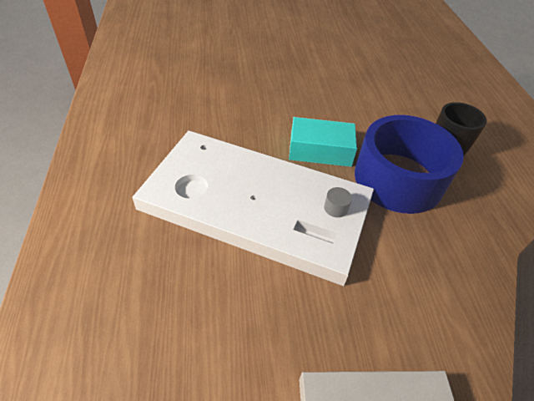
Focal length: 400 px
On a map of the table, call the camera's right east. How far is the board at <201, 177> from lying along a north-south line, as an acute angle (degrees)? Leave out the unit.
72

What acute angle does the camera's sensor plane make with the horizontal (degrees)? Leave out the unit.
41

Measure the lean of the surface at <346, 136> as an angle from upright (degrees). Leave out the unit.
90

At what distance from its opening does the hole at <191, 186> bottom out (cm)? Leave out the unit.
0.8

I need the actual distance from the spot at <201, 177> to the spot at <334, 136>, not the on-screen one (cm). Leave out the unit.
14.4

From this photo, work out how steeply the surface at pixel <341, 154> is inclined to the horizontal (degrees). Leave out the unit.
90

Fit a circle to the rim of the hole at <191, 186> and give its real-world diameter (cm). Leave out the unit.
3.0

